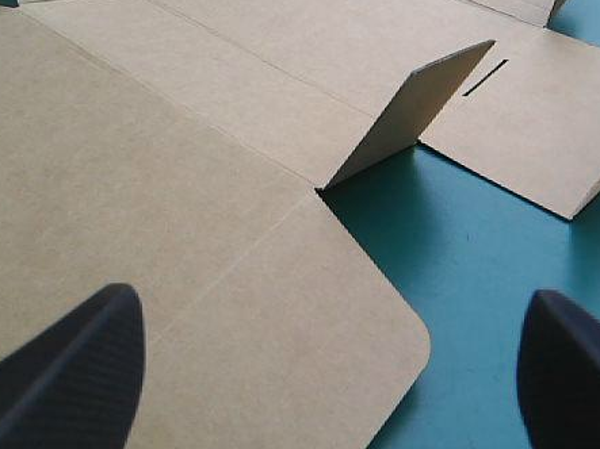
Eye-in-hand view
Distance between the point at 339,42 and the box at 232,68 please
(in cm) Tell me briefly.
Looks like 8.6 cm.

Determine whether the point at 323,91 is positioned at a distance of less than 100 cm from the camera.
Yes.

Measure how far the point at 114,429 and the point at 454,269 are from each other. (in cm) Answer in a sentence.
The distance is about 25.6 cm.

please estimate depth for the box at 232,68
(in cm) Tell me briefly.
46.2 cm, roughly.

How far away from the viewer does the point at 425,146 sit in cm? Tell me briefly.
About 41.2 cm from the camera.

